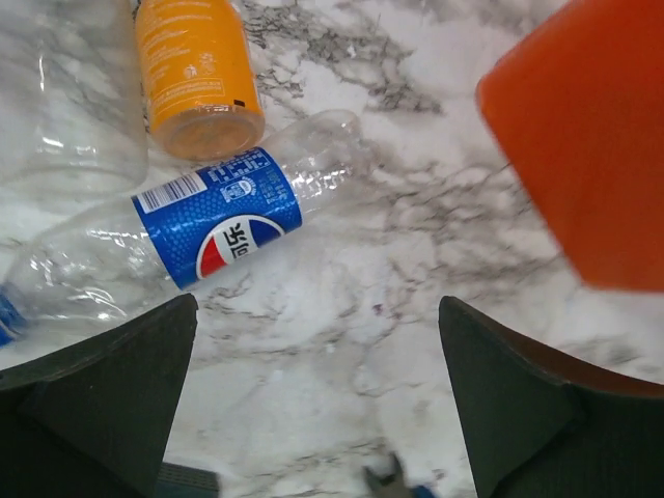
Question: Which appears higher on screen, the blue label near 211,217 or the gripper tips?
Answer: The blue label near 211,217.

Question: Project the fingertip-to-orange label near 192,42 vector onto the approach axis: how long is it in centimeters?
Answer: About 13.7 cm.

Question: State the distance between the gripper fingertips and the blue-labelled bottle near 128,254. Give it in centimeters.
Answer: About 15.4 cm.

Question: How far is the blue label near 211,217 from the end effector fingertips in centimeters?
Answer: About 8.9 cm.

